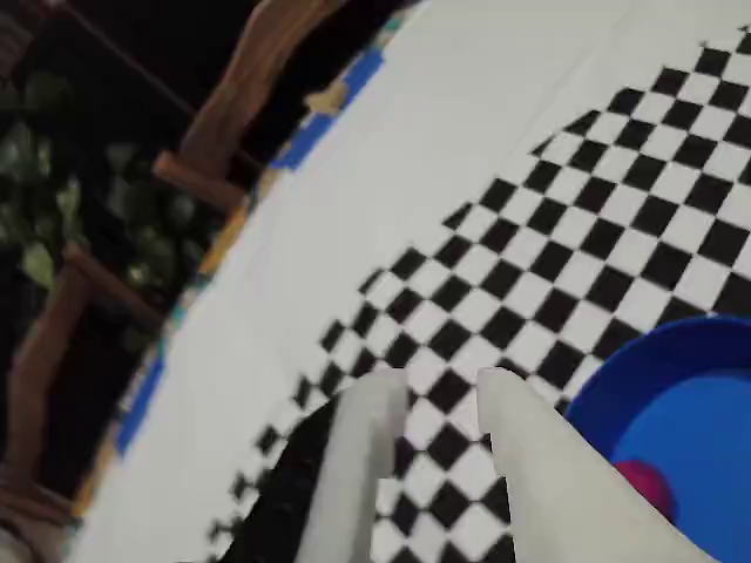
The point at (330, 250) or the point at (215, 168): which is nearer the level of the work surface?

The point at (330, 250).

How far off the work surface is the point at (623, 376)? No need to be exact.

0.03 meters.

